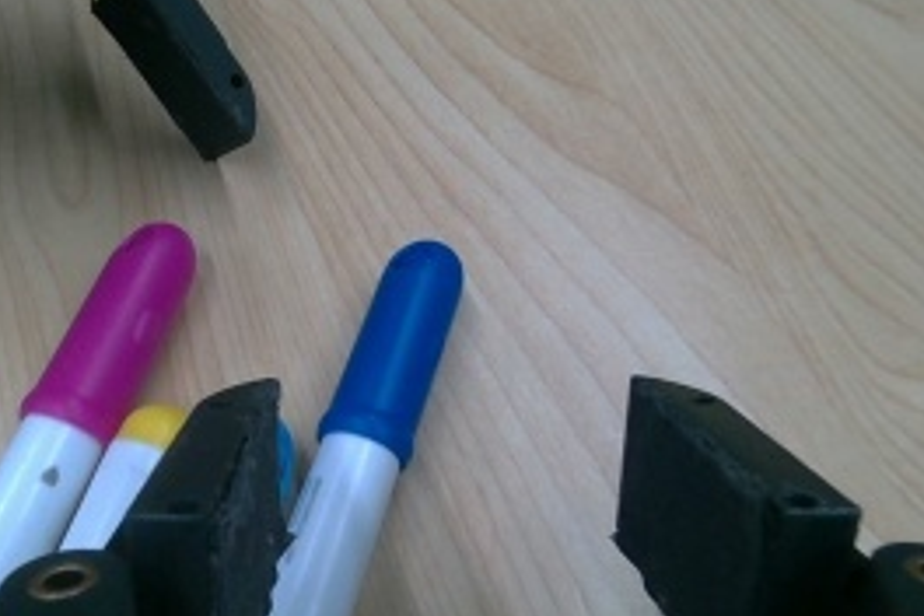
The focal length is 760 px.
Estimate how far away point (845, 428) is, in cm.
14.9
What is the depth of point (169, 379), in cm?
14.8
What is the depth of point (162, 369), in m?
0.15
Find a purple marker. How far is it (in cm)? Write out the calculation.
Position in the image: (75, 407)
Endpoints: (5, 457), (79, 497)
Apparent size = √((79 - 5)² + (497 - 457)²) = 84 px
Real size ≈ 1.4 cm
Depth = focal length × real size / apparent size = 760 × 1.4 / 84 = 12.7 cm
